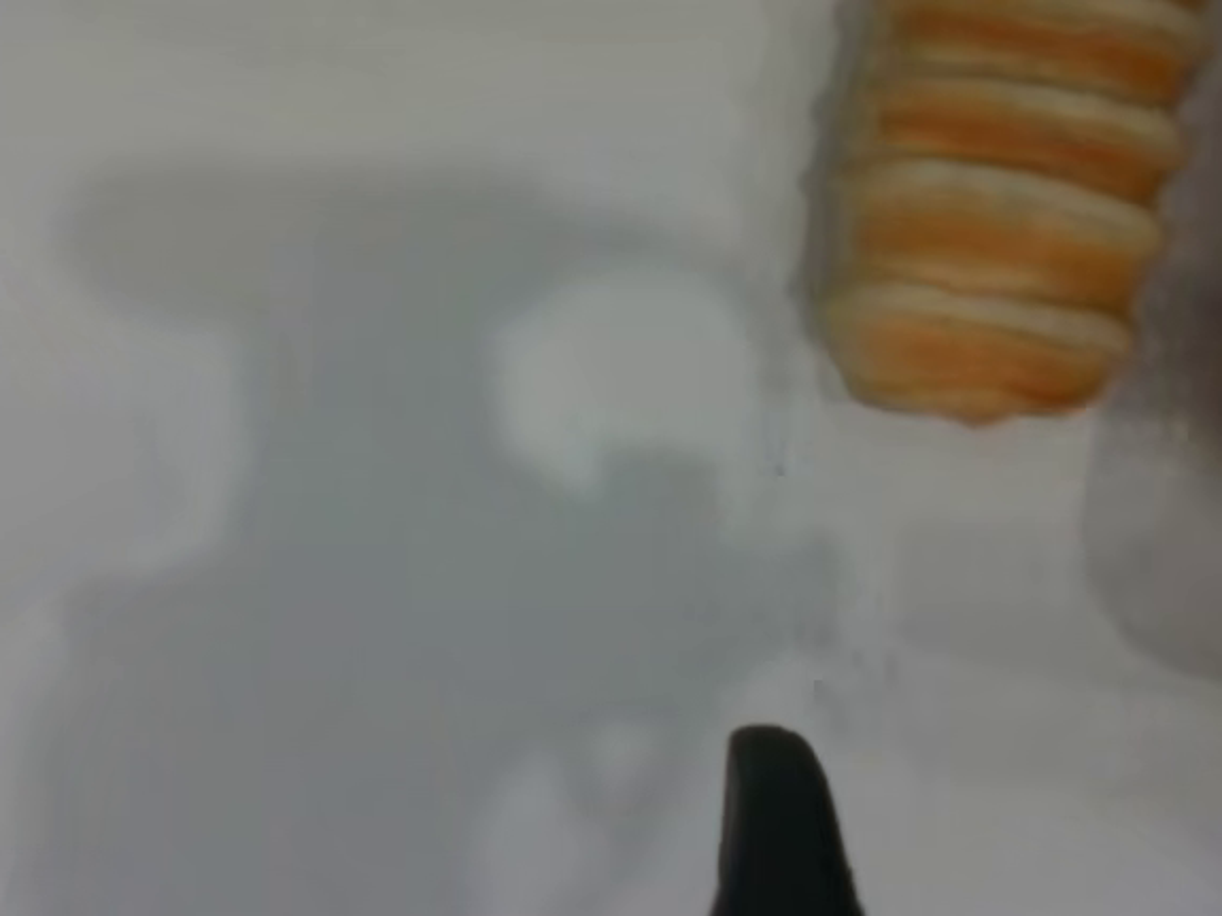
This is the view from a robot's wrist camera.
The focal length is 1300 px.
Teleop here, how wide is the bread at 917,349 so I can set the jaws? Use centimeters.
2.5 centimeters

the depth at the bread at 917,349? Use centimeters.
24.9 centimeters

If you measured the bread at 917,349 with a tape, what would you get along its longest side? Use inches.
2.1 inches

